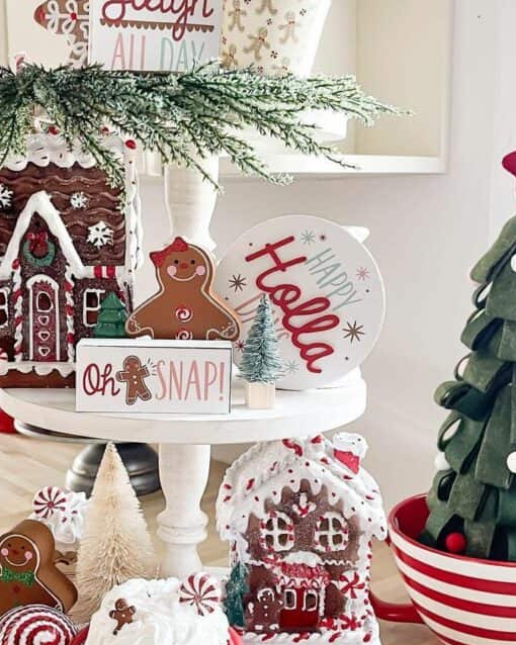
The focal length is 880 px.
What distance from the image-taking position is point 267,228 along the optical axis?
79cm

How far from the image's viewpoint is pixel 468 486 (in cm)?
112

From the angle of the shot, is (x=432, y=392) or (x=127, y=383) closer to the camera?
(x=127, y=383)

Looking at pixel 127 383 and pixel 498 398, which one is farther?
pixel 498 398

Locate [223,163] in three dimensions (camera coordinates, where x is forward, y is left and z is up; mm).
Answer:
(1146, 46, 206)

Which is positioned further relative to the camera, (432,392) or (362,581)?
(432,392)

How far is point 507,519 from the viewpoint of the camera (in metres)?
1.09

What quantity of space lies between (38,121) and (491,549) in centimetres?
74

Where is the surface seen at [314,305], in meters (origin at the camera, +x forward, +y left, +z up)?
(0.79, -0.05, 0.01)

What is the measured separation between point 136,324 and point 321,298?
0.17 metres

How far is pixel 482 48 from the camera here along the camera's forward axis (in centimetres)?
134

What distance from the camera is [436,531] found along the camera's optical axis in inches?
45.2

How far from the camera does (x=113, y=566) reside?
858 millimetres

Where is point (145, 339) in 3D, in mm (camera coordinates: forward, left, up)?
(727, 94, -14)

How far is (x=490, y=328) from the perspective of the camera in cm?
110

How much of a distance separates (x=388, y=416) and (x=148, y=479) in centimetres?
49

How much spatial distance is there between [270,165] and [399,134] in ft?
1.63

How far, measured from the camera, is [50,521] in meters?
0.91

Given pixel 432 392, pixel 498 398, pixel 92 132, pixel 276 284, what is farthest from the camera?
pixel 432 392

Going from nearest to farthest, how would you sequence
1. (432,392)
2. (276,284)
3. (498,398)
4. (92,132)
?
(92,132), (276,284), (498,398), (432,392)

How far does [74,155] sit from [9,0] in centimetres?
103

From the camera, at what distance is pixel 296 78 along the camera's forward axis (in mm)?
728

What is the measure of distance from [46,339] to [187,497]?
8.1 inches
